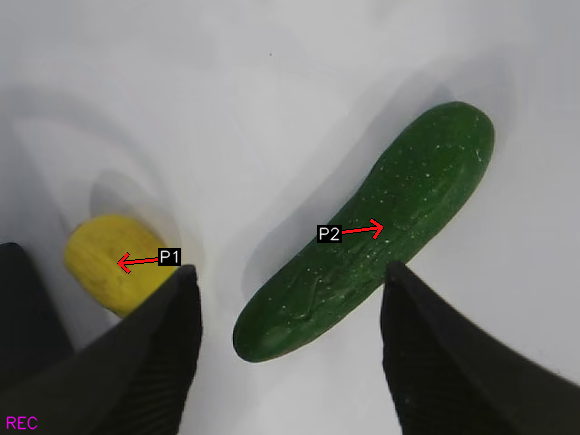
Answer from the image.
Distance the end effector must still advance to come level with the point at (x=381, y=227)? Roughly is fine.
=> Close to 9 cm.
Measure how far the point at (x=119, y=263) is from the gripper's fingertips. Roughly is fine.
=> 17 cm away.
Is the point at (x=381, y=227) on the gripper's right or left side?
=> The point at (x=381, y=227)? right.
